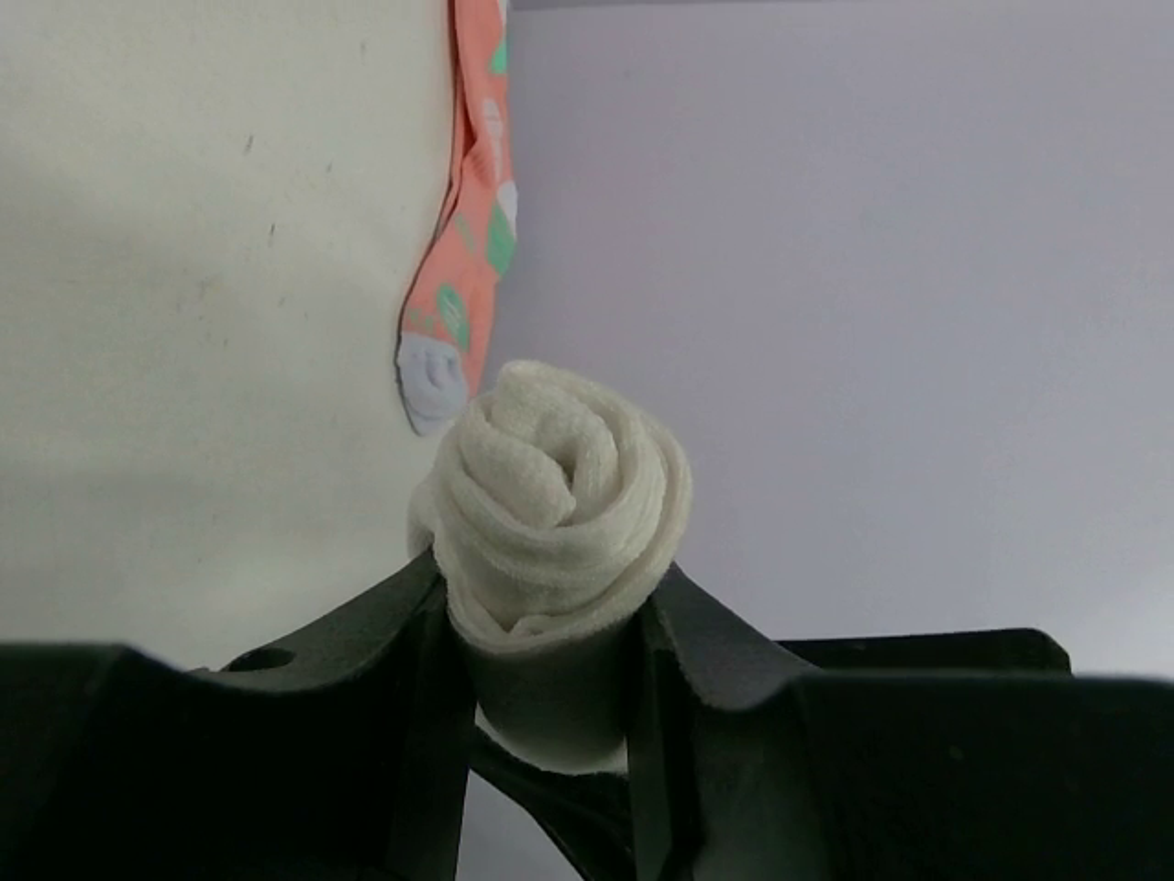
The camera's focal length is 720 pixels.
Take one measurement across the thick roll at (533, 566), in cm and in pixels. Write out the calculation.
Actual size ≈ 5.6 cm
Endpoints: (489, 732), (583, 381)
Size in pixels = √((583 - 489)² + (732 - 381)²) = 363 px
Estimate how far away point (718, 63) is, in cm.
59.7
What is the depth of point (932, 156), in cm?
56.1
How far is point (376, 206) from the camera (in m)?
0.400
